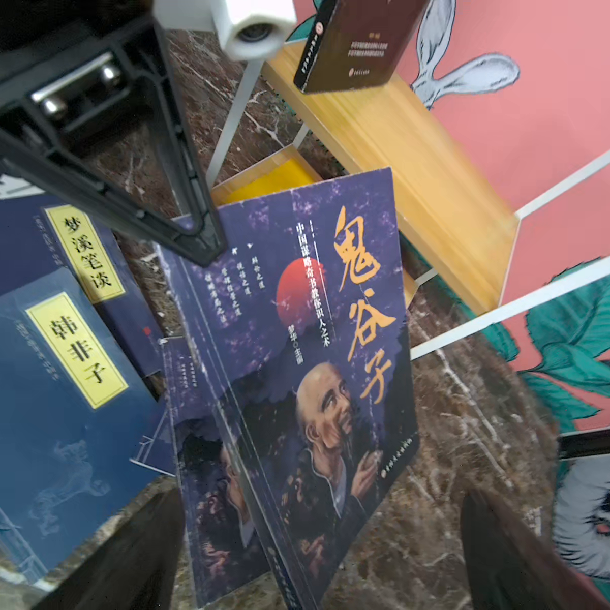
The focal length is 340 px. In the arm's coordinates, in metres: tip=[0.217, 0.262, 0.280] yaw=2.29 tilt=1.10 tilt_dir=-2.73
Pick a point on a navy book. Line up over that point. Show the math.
Navy book: pixel (14, 386)
Spot straight below the gripper: (156, 532)
Error right in the picture ≈ -0.126 m
Error up in the picture ≈ 0.090 m
Picture right, in the arm's axes = (cos(yaw), sin(yaw)) = (cos(2.29), sin(2.29)) = (-0.659, 0.752)
Picture up, in the arm's axes = (-sin(yaw), cos(yaw)) = (-0.752, -0.659)
Move = error right · picture right + error up · picture up = -0.126 · (-0.659, 0.752) + 0.090 · (-0.752, -0.659) = (0.015, -0.154) m
Target = tip + move = (0.217, 0.262) + (0.015, -0.154) = (0.232, 0.108) m
Length of the move = √(0.015² + (-0.154)²) = 0.155 m
Lined up already (within 0.02 m)? 0.155 ≥ 0.02, so no
